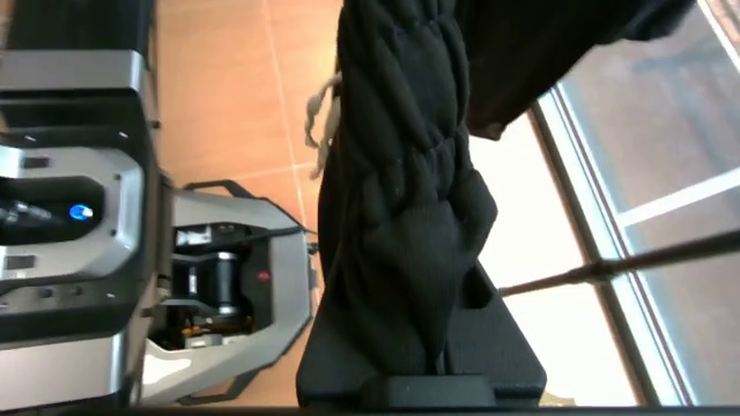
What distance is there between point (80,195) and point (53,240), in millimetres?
51
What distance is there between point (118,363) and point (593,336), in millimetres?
1425
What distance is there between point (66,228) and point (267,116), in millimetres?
1058
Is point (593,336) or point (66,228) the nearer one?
point (66,228)
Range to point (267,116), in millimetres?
1375
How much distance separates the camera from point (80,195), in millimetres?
393
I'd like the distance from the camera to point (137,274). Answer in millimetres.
385
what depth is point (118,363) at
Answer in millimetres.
334
